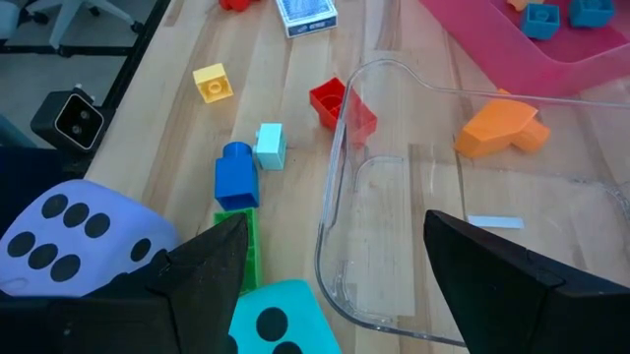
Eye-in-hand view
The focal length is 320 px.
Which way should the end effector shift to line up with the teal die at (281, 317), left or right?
Left, no doubt.
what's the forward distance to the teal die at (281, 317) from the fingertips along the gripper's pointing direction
Looks like 3.9 centimeters.
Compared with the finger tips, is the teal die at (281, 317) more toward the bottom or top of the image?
The teal die at (281, 317) is closer to the bottom edge than the finger tips.
